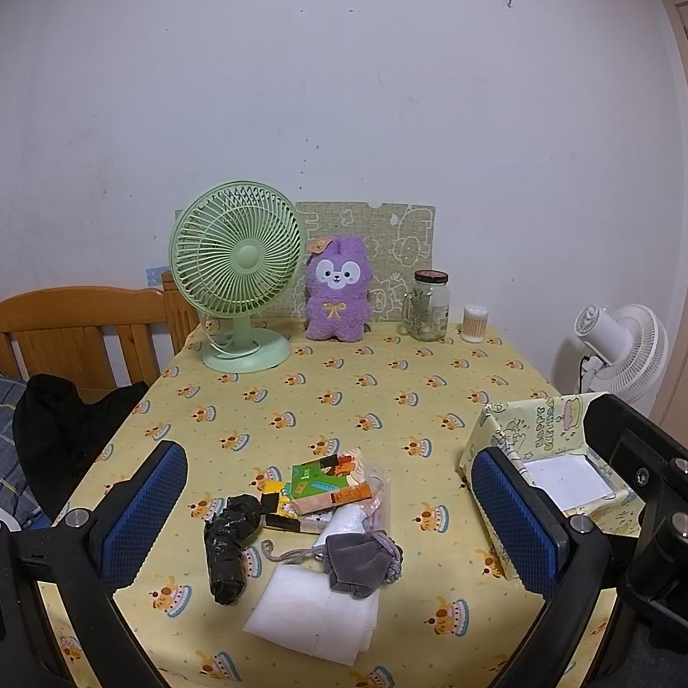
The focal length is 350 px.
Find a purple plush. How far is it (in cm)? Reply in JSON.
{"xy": [337, 296], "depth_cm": 70.8}
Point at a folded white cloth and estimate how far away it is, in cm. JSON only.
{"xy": [316, 613], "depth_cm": 20.4}
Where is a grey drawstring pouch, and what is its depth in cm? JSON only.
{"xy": [359, 562], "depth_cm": 22.1}
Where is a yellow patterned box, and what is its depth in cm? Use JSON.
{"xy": [537, 437], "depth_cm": 34.3}
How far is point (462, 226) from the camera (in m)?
0.754
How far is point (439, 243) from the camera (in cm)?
77.2
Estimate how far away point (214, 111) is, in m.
0.637
